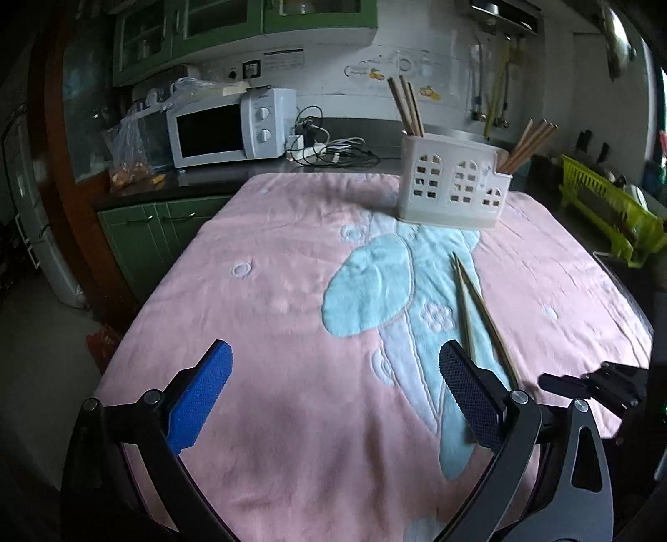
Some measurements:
What depth does the camera see point x=150, y=336 at (centimeters)? Return JSON.
Answer:
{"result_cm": 21.4}
Checking: how far is point x=335, y=266 from my camera right now (centimeters)? Return JSON.
Answer:
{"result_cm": 31.2}
Estimate the camera's range to point x=467, y=206. (Unit: centimeters) Return JSON.
Answer:
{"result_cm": 37.5}
Find the depth of point x=347, y=344. (Unit: centimeters) Return JSON.
Answer:
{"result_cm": 22.3}
Is point x=477, y=131 or point x=191, y=157 the nearer one? Return JSON.
Answer:
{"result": "point x=191, y=157"}
At what distance from the camera does point x=405, y=230 appear (centimeters)? Return JSON.
Answer:
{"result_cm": 38.7}
